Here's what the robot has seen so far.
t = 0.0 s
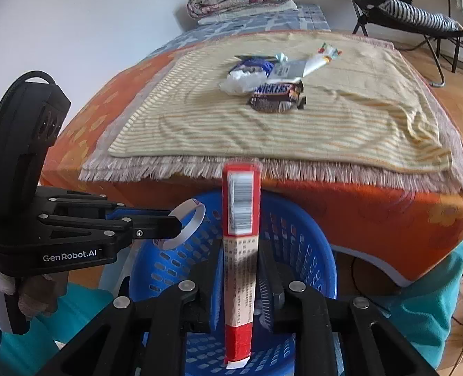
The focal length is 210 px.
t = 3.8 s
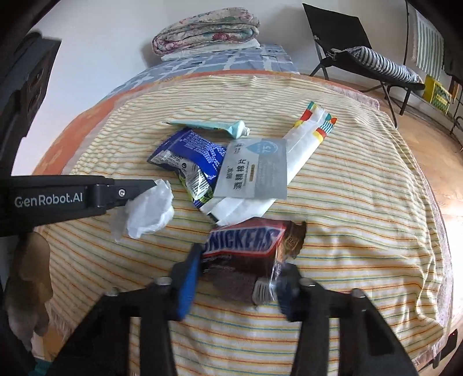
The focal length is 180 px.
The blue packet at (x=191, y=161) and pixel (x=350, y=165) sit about 17 cm from each other.
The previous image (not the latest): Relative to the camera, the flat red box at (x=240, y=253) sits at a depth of 10 cm.
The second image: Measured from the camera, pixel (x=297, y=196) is 15 cm away.
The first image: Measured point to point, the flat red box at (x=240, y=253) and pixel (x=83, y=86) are 107 cm apart.
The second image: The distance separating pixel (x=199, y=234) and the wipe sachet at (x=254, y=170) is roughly 7 cm.
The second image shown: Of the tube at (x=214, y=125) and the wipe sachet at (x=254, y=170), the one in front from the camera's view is the wipe sachet.
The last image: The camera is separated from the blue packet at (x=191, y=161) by 15 cm.
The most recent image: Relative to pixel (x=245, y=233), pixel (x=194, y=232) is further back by 4 cm.
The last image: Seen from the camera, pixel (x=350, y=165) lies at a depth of 17 cm.
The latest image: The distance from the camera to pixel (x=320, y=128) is 18 cm.
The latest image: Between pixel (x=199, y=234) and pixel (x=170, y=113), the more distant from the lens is pixel (x=170, y=113).
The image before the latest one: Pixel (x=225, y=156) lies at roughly 25 cm from the camera.
